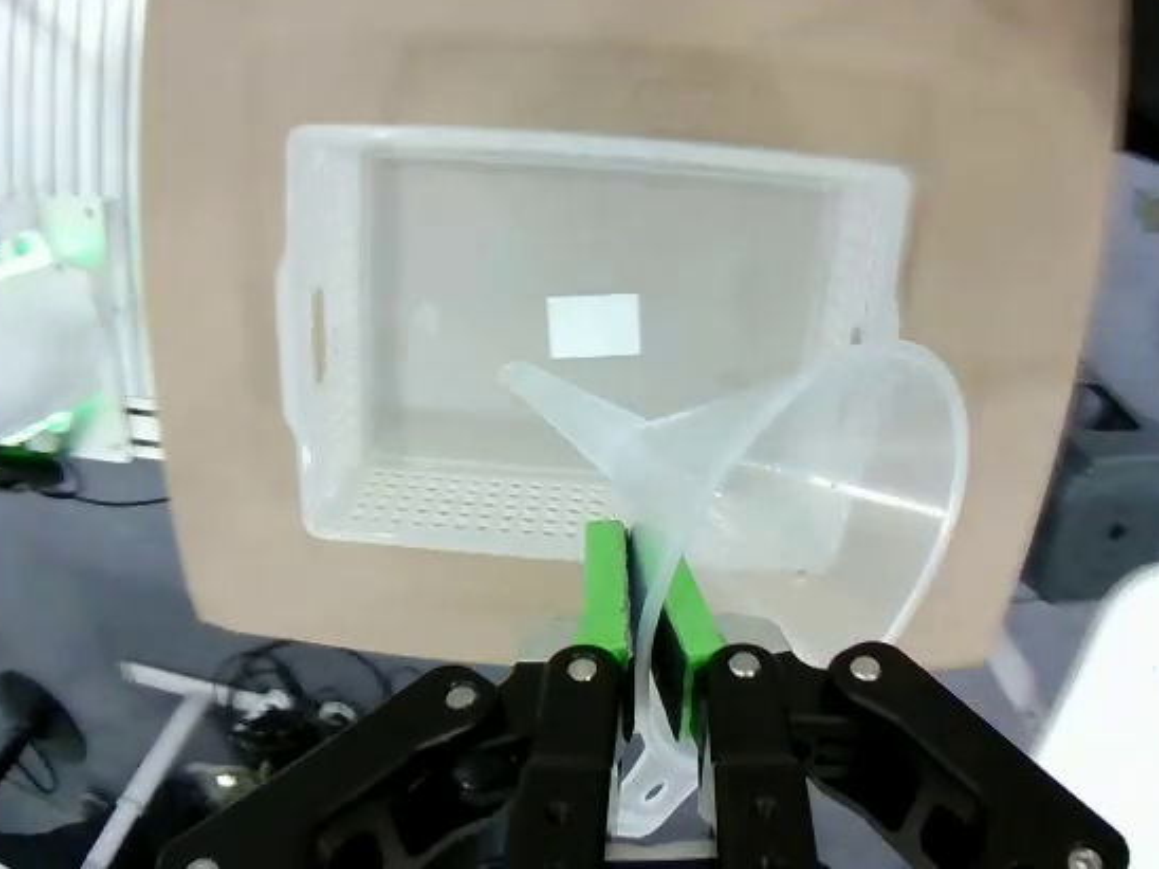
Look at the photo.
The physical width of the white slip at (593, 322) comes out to 3.5 cm.
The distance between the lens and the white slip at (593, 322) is 42.9 cm.
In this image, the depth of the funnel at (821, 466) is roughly 18.1 cm.
